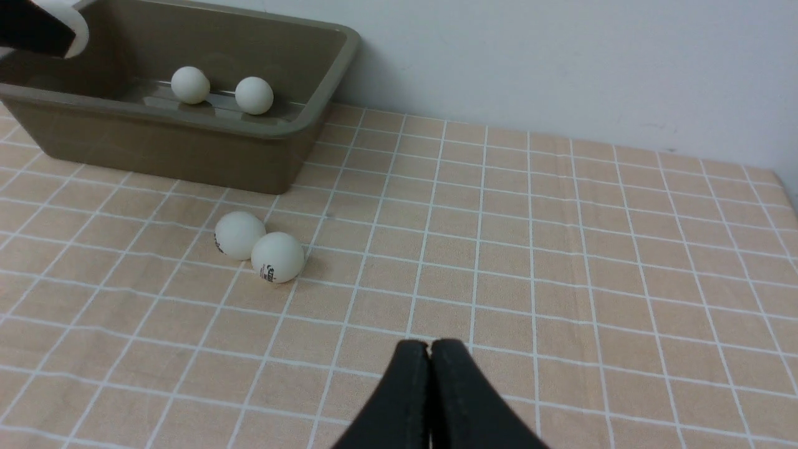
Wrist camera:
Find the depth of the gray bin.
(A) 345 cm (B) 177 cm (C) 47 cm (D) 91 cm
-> C
